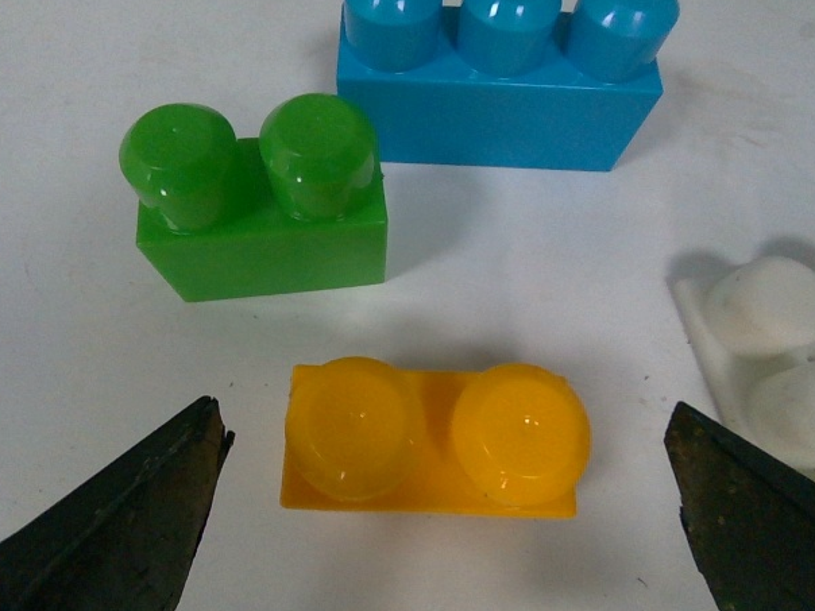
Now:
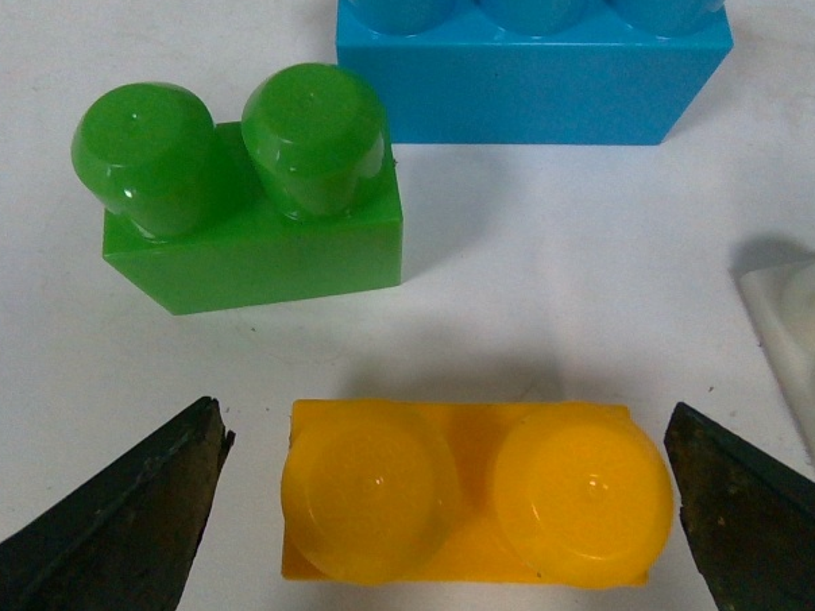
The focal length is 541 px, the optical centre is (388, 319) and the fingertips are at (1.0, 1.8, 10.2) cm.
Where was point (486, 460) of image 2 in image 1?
[448, 413]
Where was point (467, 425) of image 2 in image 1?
[436, 392]
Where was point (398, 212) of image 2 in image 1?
[384, 217]
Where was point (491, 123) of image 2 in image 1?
[465, 148]
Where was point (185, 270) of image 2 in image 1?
[202, 259]
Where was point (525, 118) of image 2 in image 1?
[495, 144]
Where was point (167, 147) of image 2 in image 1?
[199, 155]
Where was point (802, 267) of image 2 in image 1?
[722, 277]
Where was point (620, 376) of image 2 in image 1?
[569, 364]
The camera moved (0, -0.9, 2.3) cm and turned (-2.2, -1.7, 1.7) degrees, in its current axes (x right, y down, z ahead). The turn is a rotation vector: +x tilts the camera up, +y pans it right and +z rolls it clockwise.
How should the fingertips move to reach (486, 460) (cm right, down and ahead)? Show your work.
In image 1: (448, 413)
Lens distortion: small
Without the rotation = (448, 413) rotated by (2.2, 1.7, -1.7) degrees = (466, 390)
Parallax in y = 390 - 460 = -70 px
Pixels from centre = 390 - 319 = 71 px
Depth = (focal length * move down - pixels from centre * move ahead) / parallax = (541 * (-0.9) - 71 * 2.3) / (-70) = (-486.9 - 163.3) / (-70) = -650.2 / (-70) = 9.3 cm
Right of the camera = (x - centre x) * depth / focal length = (486 - 388) * 9.3 / 541 = 1.7 cm
Down from the camera = (y - centre y) * depth / focal length = (460 - 319) * 9.3 / 541 = 2.4 cm
Offset = (right, down, depth) - fingertips = (1.7, 2.4, 9.3) - (1.0, 1.8, 10.2) = (0.7, 0.6, -0.9) cm
Between the fingers? yes
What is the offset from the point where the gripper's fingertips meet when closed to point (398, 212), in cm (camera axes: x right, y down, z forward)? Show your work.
In image 1: (384, 217)
Lens distortion: small
Without the rotation = (384, 217) rotated by (2.2, 1.7, -1.7) degrees = (397, 195)
Parallax in y = 195 - 212 = -17 px
Pixels from centre = 195 - 319 = -124 px
Depth = (focal length * move down - pixels from centre * move ahead) / parallax = (541 * (-0.9) - (-124) * 2.3) / (-17) = (-486.9 - (-285.2)) / (-17) = -201.7 / (-17) = 11.9 cm
Right of the camera = (x - centre x) * depth / focal length = (398 - 388) * 11.9 / 541 = 0.2 cm
Down from the camera = (y - centre y) * depth / focal length = (212 - 319) * 11.9 / 541 = -2.4 cm
Offset = (right, down, depth) - fingertips = (0.2, -2.4, 11.9) - (1.0, 1.8, 10.2) = (-0.8, -4.2, 1.7) cm
Between the fingers? no
